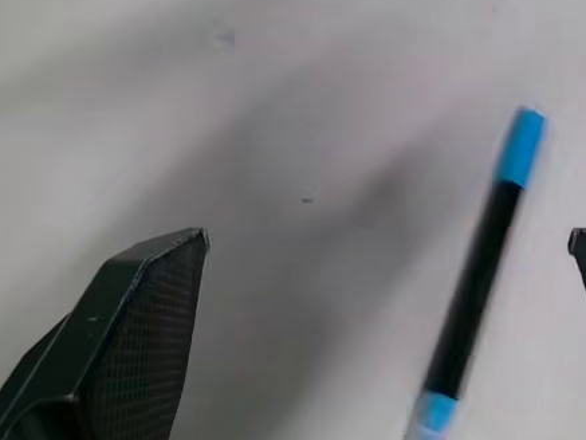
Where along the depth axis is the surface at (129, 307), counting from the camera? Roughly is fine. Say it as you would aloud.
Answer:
sixty-nine millimetres
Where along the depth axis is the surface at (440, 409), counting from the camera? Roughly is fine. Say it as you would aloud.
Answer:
one hundred seventy-five millimetres
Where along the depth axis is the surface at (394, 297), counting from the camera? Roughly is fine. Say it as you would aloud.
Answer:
one hundred eighty-four millimetres
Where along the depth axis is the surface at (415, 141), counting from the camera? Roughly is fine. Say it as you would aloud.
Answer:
two hundred five millimetres
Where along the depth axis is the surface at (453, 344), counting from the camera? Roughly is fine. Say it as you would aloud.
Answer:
one hundred eighty-two millimetres
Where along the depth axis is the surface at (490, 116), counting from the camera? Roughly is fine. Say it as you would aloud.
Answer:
two hundred eighteen millimetres
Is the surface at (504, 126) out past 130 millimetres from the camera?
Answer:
yes
